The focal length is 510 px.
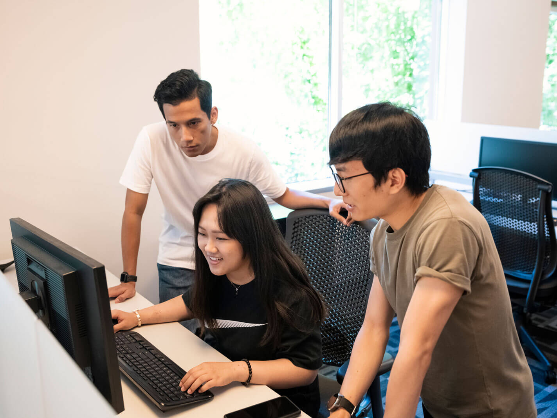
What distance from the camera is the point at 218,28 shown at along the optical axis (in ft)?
10.1

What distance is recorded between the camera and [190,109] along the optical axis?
1789mm

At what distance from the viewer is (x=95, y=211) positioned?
2.51m

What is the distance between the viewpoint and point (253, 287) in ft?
4.74

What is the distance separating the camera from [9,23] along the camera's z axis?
7.11ft

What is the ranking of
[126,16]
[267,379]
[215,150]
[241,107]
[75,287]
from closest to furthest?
[75,287]
[267,379]
[215,150]
[126,16]
[241,107]

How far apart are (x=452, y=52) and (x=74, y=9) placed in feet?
10.1

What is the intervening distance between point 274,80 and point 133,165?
1.66 meters

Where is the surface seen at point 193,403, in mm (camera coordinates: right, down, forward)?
(-196, 448, 1165)

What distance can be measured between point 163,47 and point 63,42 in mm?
481

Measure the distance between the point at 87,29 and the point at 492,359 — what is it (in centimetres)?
218

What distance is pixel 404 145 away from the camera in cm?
101

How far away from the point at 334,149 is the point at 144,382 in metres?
0.72

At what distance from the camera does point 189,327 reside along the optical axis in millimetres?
1936

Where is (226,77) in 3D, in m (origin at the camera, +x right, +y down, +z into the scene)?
(-0.33, -0.83, 3.18)

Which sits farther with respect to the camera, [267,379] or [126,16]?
[126,16]

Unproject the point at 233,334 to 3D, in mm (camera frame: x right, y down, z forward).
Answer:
(-129, 364, 1461)

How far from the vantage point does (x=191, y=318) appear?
5.36 ft

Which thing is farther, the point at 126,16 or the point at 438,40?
the point at 438,40

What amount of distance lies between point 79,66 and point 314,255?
149cm

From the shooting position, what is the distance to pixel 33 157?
90.6 inches

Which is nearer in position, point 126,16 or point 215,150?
point 215,150

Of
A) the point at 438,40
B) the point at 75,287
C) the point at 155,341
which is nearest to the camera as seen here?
the point at 75,287
